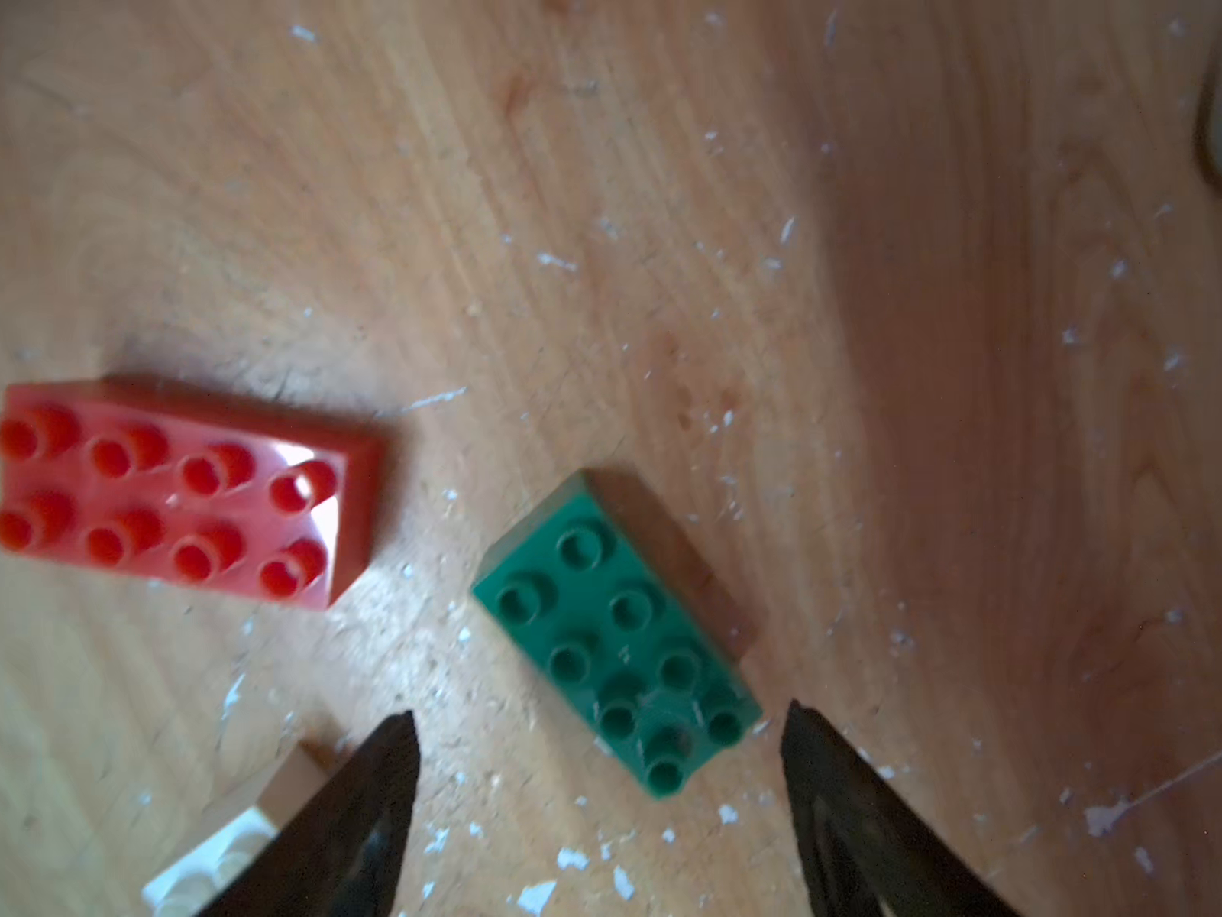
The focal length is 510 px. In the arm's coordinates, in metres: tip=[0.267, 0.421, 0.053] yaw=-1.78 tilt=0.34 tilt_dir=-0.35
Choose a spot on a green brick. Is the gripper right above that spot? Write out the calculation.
Green brick: pixel (612, 633)
Spot straight below the gripper: (601, 699)
Error right in the image ~ 0.002 m
Error up in the image ~ 0.013 m
Image right, in the arm's axes = (cos(yaw), sin(yaw)) = (cos(-1.78), sin(-1.78)) = (-0.208, -0.978)
Image up, in the arm's axes = (-sin(yaw), cos(yaw)) = (0.978, -0.208)
Move = error right * image right + error up * image up = 0.002 * (-0.208, -0.978) + 0.013 * (0.978, -0.208) = (0.012, -0.005) m
New position = tip + move = (0.267, 0.421) + (0.012, -0.005) = (0.279, 0.416) m
Length of the move = sqrt(0.012**2 + (-0.005)**2) = 0.013 m
Lined up (within 0.02 m)? 0.013 < 0.02, so yes
